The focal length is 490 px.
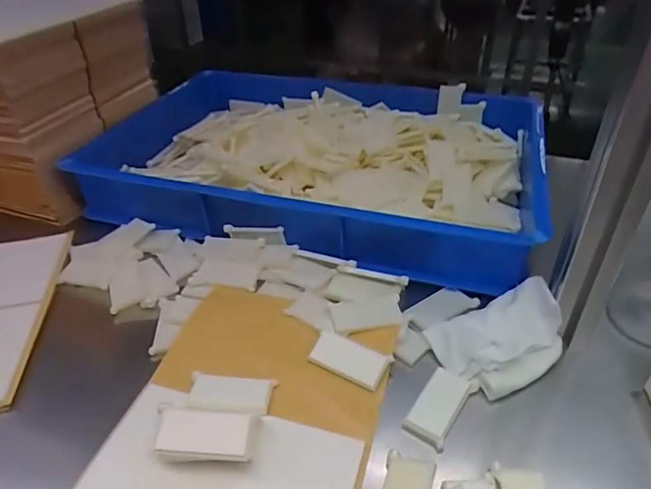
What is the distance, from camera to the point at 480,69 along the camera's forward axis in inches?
94.48

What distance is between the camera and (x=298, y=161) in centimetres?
62.5

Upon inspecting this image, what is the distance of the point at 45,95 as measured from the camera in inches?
24.52

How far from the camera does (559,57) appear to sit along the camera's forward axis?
1606mm

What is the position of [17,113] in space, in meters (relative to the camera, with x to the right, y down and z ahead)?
(-0.381, -0.162, 0.607)

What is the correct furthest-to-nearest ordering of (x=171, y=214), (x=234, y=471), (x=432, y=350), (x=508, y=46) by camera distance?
1. (x=508, y=46)
2. (x=171, y=214)
3. (x=432, y=350)
4. (x=234, y=471)

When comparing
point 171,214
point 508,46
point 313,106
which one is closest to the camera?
point 171,214

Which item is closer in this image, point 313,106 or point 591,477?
point 591,477

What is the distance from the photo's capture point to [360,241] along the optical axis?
0.550m

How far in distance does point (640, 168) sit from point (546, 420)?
28.3cm

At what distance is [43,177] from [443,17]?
200.1 cm

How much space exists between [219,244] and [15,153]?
0.308 m

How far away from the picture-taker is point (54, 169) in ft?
2.163

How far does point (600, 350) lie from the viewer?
0.488 metres

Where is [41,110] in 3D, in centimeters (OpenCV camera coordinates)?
(-35.9, -17.0, 62.2)

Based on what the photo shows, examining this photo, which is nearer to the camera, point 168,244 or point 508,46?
point 168,244

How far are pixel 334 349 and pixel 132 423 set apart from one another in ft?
0.617

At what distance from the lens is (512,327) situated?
1.568 feet

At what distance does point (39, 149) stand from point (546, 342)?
648 mm

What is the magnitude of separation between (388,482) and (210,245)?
1.158ft

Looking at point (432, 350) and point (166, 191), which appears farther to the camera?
point (166, 191)

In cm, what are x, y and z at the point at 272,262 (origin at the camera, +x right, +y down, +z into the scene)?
(-6.3, 2.1, 58.2)

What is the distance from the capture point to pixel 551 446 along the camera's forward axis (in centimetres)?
51.6
